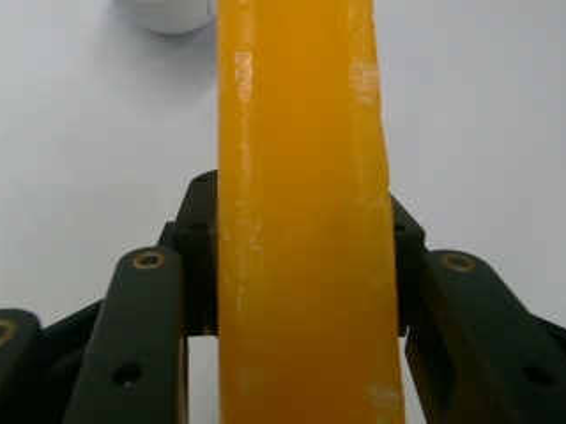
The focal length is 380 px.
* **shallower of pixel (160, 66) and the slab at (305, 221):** the slab at (305, 221)
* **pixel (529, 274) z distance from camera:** 221 millimeters
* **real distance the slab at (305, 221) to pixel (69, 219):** 179 millimeters
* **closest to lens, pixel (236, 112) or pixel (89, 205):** pixel (236, 112)
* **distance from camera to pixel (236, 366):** 69 millimeters
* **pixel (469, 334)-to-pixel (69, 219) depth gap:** 143 millimeters
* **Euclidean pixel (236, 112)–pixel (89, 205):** 165 millimeters
